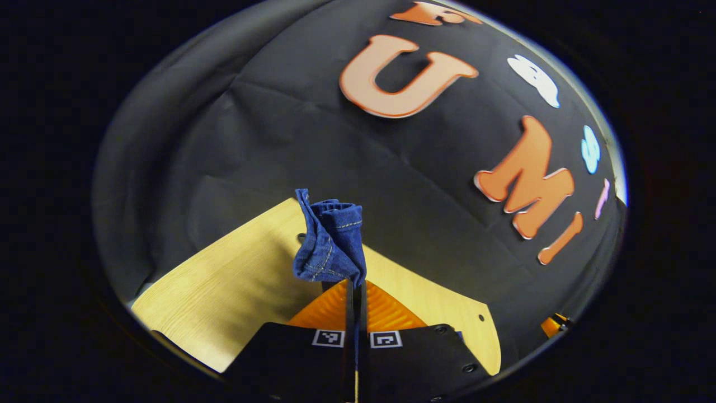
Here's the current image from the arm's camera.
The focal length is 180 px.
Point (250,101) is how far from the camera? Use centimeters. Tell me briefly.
Point (250,101) lies at roughly 34.8 cm from the camera.
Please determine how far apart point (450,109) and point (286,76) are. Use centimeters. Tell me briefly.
The estimated distance from point (286,76) to point (450,109) is 42.9 cm.
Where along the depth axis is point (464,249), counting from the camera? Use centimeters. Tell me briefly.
Seen from the camera, point (464,249) lies at a depth of 49.8 cm.
